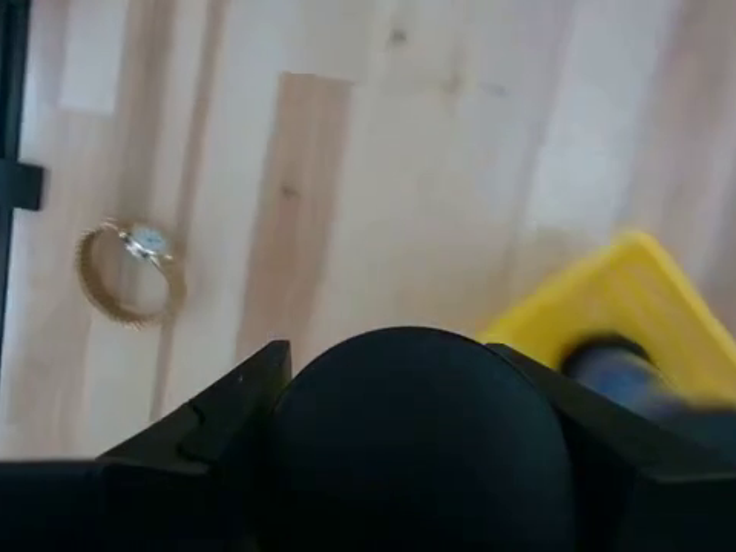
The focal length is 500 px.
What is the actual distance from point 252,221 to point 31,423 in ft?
0.61

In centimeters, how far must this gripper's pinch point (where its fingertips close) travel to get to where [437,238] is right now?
15.4

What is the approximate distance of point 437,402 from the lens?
0.07 metres

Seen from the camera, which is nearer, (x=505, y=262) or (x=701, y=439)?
(x=701, y=439)

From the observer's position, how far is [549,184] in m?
0.25

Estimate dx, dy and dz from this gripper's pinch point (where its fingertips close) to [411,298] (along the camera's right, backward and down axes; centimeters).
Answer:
(1.8, -15.1, -0.7)

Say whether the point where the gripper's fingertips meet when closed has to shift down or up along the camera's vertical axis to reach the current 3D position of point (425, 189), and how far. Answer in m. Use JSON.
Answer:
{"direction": "up", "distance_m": 0.062}

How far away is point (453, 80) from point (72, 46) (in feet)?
0.67

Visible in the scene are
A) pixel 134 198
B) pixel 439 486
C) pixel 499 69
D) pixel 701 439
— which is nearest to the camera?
pixel 439 486

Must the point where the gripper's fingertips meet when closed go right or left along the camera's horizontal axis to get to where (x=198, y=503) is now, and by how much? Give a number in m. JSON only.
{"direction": "left", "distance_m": 0.023}

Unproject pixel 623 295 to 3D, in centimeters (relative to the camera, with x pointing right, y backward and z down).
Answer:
(11.6, -23.2, 0.9)

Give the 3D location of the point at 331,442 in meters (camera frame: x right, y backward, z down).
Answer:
(-0.005, -0.073, 0.025)

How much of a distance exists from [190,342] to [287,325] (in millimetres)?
57

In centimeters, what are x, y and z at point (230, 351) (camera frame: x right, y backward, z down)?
(-7.6, -27.2, 4.2)

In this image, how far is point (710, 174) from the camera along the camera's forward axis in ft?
0.79

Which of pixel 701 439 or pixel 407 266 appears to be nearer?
pixel 701 439

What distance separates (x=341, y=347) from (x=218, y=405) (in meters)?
0.02

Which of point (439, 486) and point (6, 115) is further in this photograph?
point (6, 115)

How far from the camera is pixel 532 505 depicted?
0.07 metres

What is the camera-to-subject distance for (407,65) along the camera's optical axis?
24.7 cm

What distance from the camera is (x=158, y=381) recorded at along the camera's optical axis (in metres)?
0.28

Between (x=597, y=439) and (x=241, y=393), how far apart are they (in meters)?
0.05

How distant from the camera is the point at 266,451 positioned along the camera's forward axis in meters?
0.07

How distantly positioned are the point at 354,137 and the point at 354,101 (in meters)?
0.02

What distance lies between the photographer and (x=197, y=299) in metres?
0.27

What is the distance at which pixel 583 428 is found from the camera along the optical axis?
0.07m

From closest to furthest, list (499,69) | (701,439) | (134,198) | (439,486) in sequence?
1. (439,486)
2. (701,439)
3. (499,69)
4. (134,198)
